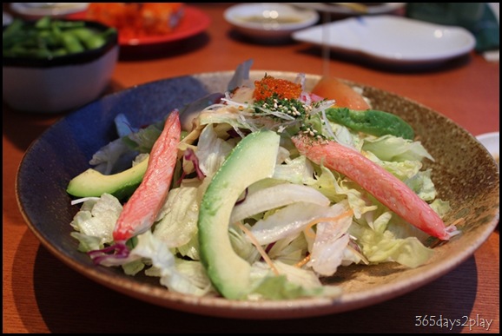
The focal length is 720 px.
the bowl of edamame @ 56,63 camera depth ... 19.0 in
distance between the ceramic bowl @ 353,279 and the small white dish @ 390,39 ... 14.8 in
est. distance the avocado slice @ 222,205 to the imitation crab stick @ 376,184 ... 3.1 in
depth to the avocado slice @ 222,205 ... 12.8 in
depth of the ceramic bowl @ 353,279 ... 13.1 in
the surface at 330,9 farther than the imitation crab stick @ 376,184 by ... 14.0 in
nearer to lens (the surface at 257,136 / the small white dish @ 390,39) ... the surface at 257,136
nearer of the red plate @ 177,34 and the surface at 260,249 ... the surface at 260,249
